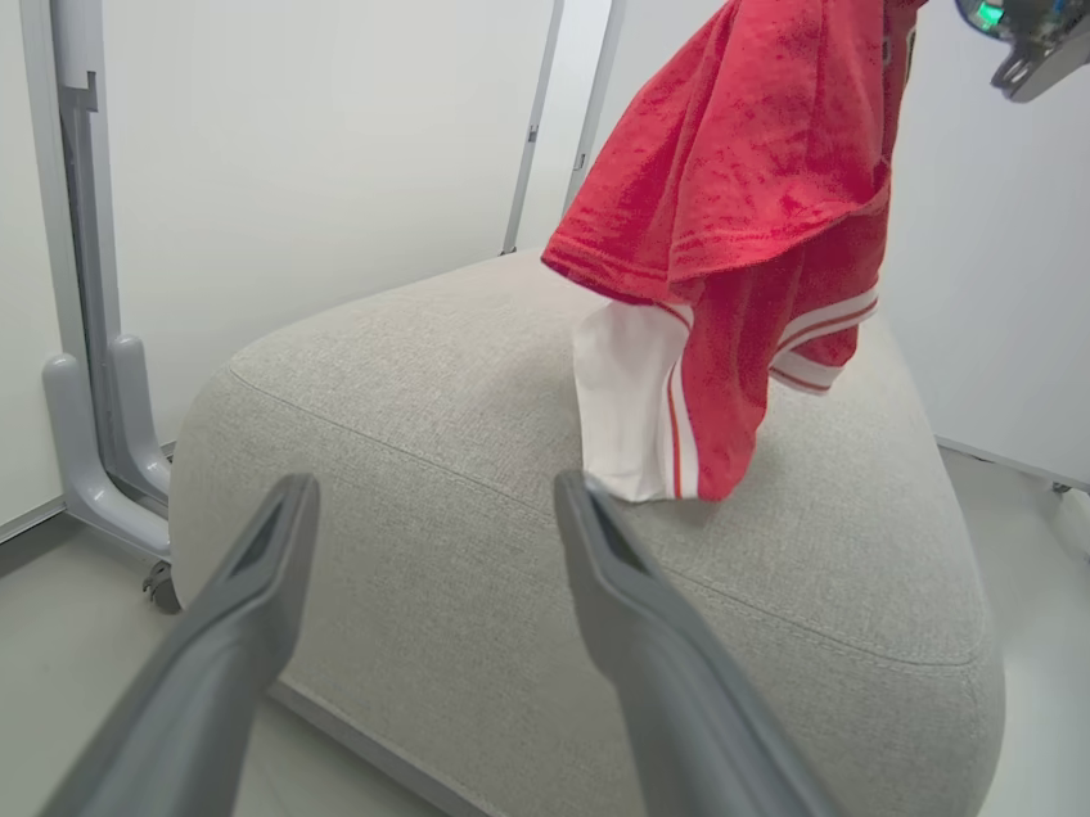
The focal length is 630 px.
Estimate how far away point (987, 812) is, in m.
0.63
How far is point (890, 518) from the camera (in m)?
0.37
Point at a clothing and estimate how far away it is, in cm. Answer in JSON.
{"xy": [721, 229], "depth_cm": 25.8}
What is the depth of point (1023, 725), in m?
0.76
